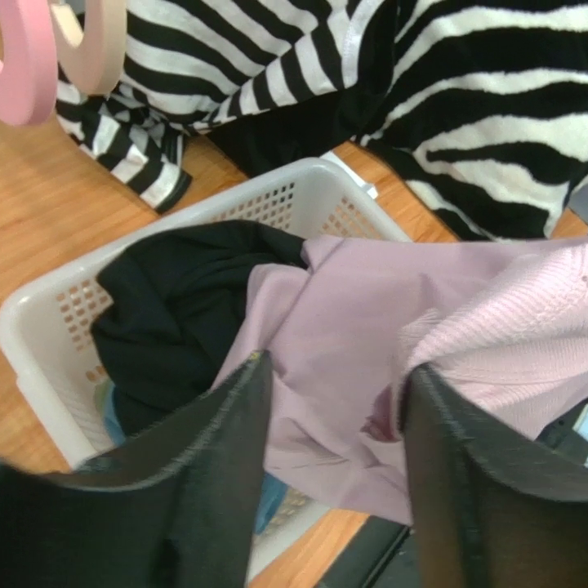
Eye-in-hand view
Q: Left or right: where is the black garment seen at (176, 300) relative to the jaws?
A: To bring the tool in line with the black garment seen at (176, 300), nudge it left.
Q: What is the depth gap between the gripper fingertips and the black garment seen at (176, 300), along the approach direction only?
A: The along-axis distance from the fingertips to the black garment seen at (176, 300) works out to 18.6 cm.
